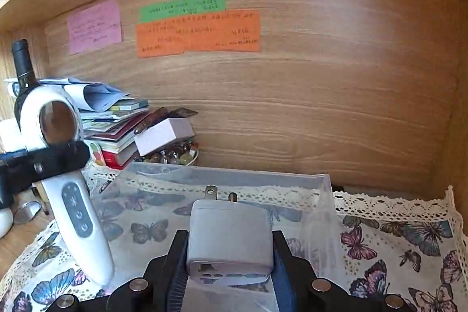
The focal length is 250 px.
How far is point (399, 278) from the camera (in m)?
0.213
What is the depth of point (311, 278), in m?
0.081
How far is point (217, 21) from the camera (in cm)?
30.8
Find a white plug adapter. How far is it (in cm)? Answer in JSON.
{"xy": [230, 249], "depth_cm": 9.3}
